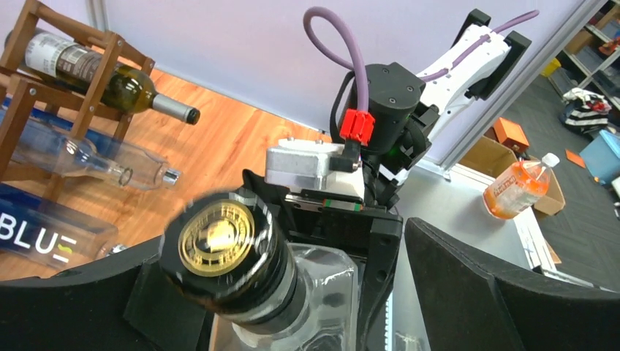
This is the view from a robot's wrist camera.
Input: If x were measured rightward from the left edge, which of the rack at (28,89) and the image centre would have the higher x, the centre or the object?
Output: the centre
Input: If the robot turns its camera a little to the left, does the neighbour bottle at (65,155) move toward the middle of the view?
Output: yes
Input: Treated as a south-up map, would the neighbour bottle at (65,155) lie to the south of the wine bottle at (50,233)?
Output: yes
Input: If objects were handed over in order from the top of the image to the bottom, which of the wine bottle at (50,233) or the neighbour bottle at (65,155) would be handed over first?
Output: the neighbour bottle
